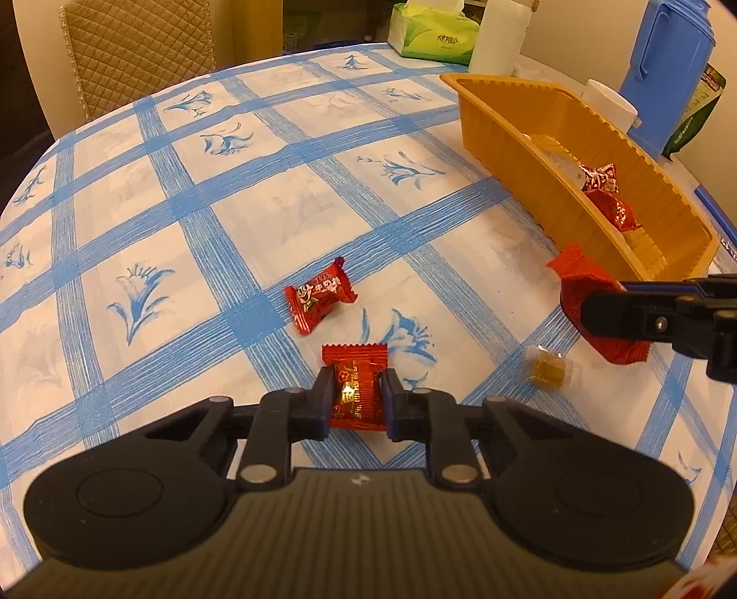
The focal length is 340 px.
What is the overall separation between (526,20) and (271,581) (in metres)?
0.571

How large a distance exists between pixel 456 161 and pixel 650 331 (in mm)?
240

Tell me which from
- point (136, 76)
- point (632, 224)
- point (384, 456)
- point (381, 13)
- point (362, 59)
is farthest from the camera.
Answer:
point (381, 13)

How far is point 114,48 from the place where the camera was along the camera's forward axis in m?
0.560

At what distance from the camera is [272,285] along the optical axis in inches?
7.89

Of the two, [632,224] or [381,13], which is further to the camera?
[381,13]

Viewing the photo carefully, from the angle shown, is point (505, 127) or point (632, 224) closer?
point (505, 127)

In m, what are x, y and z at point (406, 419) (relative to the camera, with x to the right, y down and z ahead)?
(0.014, 0.037, 0.095)

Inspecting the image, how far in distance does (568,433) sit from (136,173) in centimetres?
34.1

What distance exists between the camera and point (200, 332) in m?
0.179

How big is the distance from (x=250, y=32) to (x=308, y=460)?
1137 mm

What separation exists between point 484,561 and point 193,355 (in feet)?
0.572

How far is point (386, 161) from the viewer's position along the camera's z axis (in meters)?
0.277

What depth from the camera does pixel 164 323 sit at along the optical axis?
7.05 inches

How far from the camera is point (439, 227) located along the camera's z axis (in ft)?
0.787

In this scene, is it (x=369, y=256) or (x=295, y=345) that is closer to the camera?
(x=295, y=345)

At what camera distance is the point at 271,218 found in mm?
229

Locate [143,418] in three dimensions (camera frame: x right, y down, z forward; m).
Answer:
(-0.116, 0.068, 0.148)

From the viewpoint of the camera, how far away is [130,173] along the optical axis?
248 mm

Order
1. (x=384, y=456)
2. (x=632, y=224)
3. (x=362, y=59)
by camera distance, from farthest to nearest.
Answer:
(x=362, y=59) → (x=632, y=224) → (x=384, y=456)

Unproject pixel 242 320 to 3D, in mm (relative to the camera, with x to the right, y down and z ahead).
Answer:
(-67, 16, 186)

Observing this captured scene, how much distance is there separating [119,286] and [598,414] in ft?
1.063

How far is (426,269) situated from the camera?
0.713ft
